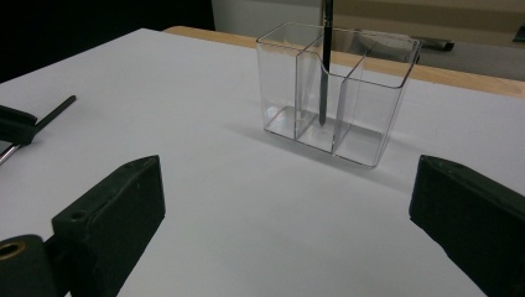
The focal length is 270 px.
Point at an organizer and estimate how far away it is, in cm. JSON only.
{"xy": [374, 56], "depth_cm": 24.5}
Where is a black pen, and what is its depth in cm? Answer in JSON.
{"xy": [323, 83], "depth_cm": 22.3}
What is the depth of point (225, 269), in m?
0.190
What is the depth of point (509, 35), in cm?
106.1
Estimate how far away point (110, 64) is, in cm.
47.2
